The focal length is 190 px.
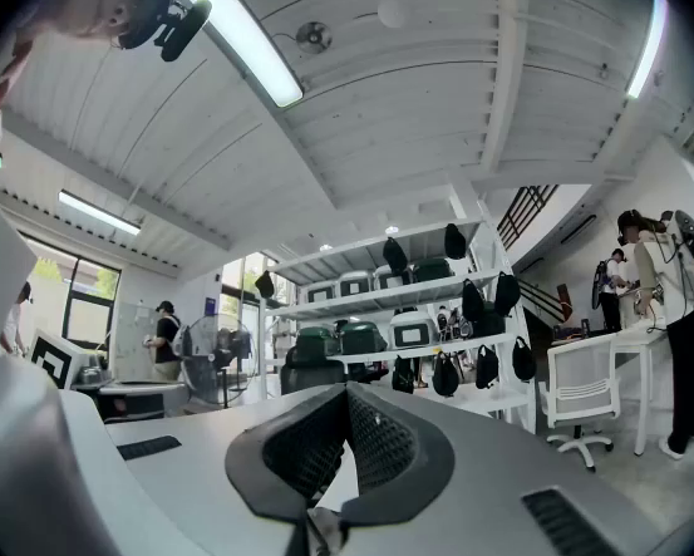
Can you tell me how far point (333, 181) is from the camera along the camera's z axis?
2.137 meters

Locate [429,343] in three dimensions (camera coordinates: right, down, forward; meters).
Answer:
(0.542, 0.420, 1.137)

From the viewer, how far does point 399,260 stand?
4.188 ft

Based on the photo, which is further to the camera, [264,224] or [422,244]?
[264,224]

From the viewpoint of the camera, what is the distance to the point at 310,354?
3.926 ft

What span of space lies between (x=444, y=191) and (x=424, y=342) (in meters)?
1.749

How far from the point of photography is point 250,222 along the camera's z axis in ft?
8.539

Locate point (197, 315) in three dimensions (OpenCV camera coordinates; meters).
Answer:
(-3.484, 0.827, 3.686)

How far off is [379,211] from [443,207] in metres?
1.746

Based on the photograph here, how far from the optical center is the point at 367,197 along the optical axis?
224.2 cm

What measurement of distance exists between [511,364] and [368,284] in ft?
4.483

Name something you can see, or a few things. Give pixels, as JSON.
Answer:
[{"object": "fan", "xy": [202, 345]}]

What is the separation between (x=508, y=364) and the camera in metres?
1.188

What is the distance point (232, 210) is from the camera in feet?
7.603

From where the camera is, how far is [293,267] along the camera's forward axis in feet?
5.727

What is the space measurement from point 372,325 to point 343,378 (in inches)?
18.52

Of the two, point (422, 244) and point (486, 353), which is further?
point (422, 244)

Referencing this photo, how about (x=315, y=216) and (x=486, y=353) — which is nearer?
(x=486, y=353)
